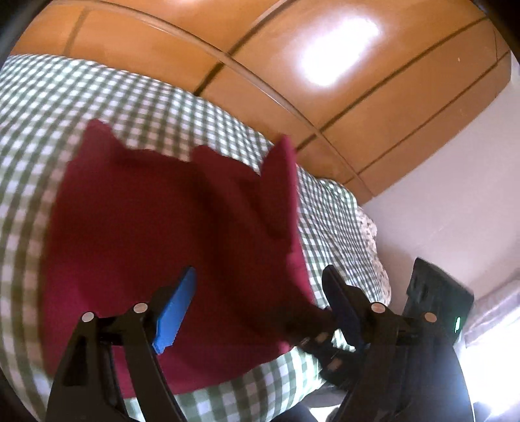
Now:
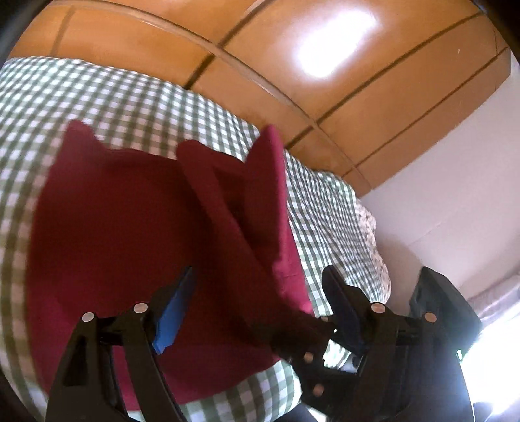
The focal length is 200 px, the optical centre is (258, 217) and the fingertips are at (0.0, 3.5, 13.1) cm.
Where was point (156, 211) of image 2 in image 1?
[172, 208]
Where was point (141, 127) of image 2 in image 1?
[155, 130]
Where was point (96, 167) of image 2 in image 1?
[115, 164]
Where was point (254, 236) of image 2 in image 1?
[266, 238]
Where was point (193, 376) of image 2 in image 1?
[202, 365]
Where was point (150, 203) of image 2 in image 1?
[166, 200]
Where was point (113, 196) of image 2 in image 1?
[131, 193]
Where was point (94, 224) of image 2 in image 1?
[112, 217]
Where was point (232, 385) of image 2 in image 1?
[239, 374]
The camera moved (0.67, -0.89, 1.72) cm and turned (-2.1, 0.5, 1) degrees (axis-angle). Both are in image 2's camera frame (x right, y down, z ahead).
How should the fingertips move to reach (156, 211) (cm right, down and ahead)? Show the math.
Match in image 1: (172, 208)
Lens distortion: too large to triangulate
Estimated depth ≈ 18.0 cm
Right of the camera ≈ -10.1 cm
Down from the camera ≈ -0.5 cm
From the fingertips = (right, down, depth) - fingertips = (-10.1, -0.5, 18.0) - (0.0, 3.5, 13.1) = (-10.1, -4.0, 4.9) cm
Between the fingers? no
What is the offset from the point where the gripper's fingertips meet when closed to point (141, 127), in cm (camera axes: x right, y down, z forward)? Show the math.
Match in image 1: (155, 130)
Lens distortion: too large to triangulate
Estimated depth ≈ 23.7 cm
Right of the camera ≈ -17.4 cm
Down from the camera ≈ -13.4 cm
From the fingertips = (right, down, depth) - fingertips = (-17.4, -13.4, 23.7) - (0.0, 3.5, 13.1) = (-17.4, -16.9, 10.6) cm
Between the fingers? no
